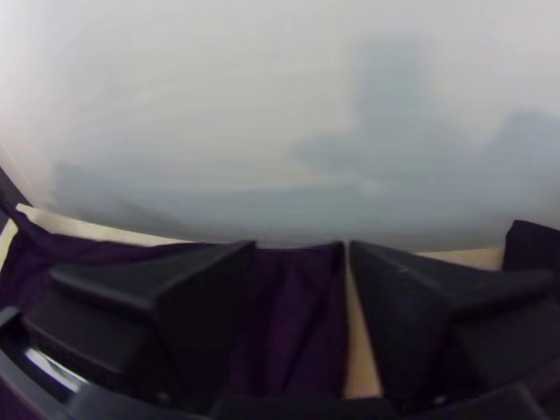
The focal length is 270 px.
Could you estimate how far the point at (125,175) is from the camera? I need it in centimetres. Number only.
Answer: 42.9
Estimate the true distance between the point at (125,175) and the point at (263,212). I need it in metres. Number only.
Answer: 0.268
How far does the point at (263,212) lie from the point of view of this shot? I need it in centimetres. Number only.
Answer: 39.9
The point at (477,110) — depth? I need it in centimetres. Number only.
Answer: 19.0
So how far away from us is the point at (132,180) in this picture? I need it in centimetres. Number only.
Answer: 43.3
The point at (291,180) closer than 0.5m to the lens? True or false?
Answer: True
